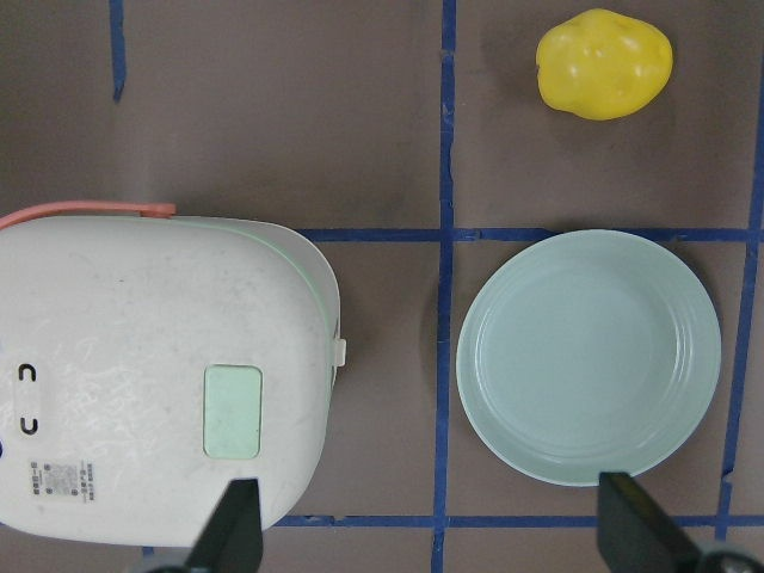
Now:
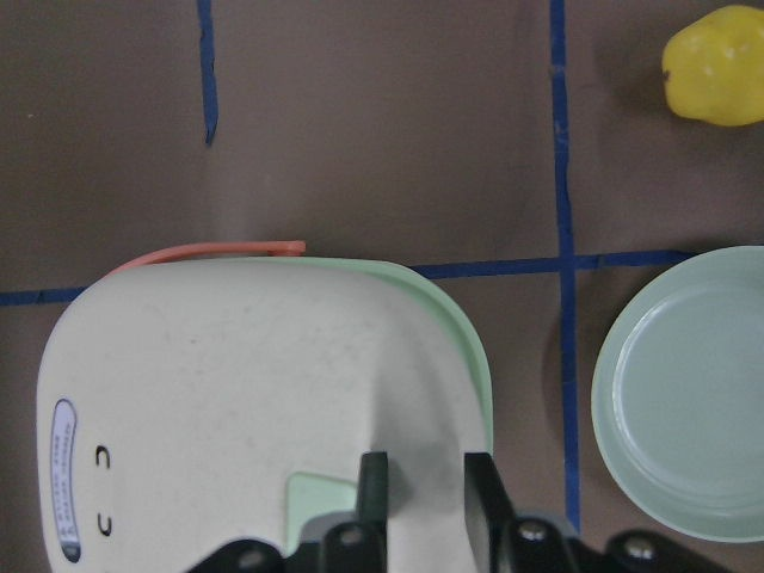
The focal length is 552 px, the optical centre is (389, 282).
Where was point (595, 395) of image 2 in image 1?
[460, 353]
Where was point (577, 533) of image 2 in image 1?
[444, 473]
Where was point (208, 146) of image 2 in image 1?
[116, 102]
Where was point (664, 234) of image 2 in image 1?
[534, 213]
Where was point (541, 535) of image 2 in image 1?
on the gripper
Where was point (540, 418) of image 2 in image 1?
[415, 372]
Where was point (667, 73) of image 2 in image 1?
[538, 66]
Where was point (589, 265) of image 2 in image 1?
[466, 238]
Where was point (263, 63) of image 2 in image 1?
[171, 27]
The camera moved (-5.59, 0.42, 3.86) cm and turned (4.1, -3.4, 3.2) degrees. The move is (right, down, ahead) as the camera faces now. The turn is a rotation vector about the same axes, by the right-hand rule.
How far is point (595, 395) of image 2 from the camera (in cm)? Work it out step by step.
In image 1: (460, 353)
Lens distortion: small
With the camera's turn undone = (460, 353) rotated by (-4.1, 3.4, -3.2) degrees = (500, 389)
Shift in x = 500 - 595 = -95 px
Pixels from centre = 500 - 389 = 111 px
Depth = (focal length * move right - pixels from centre * move ahead) / shift = (552 * (-5.59) - 111 * 3.86) / (-95) = (-3085.68 - 428.46) / (-95) = -3514.14 / (-95) = 37.0 cm
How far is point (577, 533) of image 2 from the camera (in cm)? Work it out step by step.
In image 1: (444, 473)
Lens distortion: small
With the camera's turn undone = (444, 473) rotated by (-4.1, 3.4, -3.2) degrees = (491, 516)
Shift in x = 491 - 577 = -86 px
Pixels from centre = 491 - 389 = 102 px
Depth = (focal length * move right - pixels from centre * move ahead) / shift = (552 * (-5.59) - 102 * 3.86) / (-86) = (-3085.68 - 393.72) / (-86) = -3479.4 / (-86) = 40.5 cm
